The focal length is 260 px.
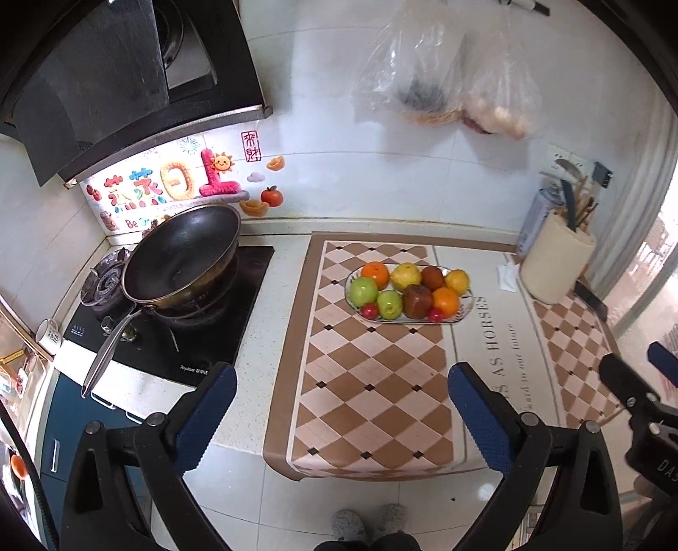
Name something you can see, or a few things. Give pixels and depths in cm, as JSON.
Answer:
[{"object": "oval plate", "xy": [465, 306], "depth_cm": 51.7}, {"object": "cream utensil holder", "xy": [554, 263], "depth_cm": 46.1}, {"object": "checkered mat", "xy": [364, 382], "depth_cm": 44.1}, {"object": "black wok", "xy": [182, 256], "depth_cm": 57.6}, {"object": "dark red apple", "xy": [418, 300], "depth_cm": 47.6}]

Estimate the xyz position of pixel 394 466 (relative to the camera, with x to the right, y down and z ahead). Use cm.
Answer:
(8.4, 28.3, 33.9)

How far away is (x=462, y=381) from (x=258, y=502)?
1.23m

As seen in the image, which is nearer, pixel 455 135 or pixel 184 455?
pixel 184 455

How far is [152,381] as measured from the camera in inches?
16.79

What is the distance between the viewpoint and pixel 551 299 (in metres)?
0.51

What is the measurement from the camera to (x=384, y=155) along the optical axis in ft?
1.79

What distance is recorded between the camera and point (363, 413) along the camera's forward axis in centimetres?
40.2

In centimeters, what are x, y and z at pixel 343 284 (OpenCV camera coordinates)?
(0.4, -0.9, 59.4)

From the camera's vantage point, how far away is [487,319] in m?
0.51

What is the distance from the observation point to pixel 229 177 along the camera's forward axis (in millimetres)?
604

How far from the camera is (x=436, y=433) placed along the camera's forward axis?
0.37m

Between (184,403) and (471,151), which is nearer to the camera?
(184,403)

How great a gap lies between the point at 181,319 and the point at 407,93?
64.8 cm

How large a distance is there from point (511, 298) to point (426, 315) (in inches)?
10.51

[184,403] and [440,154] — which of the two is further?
[440,154]

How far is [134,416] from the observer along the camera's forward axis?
37.8cm

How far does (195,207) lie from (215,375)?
63.4cm
